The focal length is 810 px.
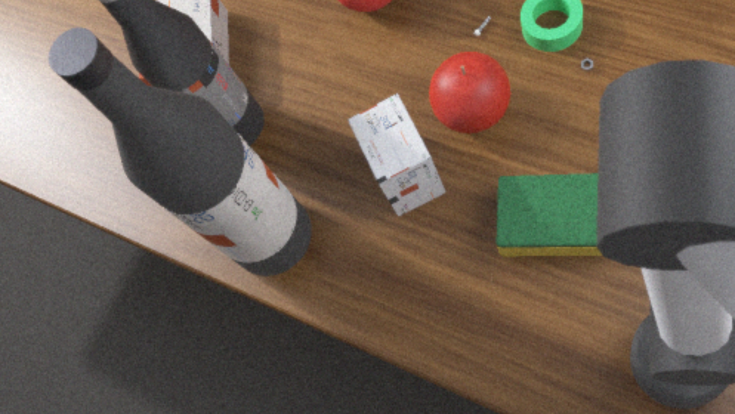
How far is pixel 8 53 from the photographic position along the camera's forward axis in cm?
88.3

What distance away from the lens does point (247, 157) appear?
0.586 metres

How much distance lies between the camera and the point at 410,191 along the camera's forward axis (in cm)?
66.6

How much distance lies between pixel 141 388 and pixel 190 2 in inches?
32.73

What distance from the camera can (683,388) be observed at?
1.827ft

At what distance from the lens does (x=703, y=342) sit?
0.450 metres

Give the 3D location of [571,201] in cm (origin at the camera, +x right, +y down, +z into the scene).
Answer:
(15.9, -0.3, 63.4)

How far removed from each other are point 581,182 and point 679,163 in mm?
375

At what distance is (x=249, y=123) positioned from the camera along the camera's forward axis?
0.742 metres

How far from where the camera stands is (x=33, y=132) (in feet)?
2.740

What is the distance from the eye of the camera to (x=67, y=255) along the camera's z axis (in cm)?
154.8

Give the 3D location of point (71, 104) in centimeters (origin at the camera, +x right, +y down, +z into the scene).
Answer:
(-29.9, -10.3, 83.6)

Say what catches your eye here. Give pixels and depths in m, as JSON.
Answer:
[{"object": "box", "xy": [397, 154], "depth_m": 0.639}, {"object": "bottle", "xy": [188, 160], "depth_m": 0.529}]
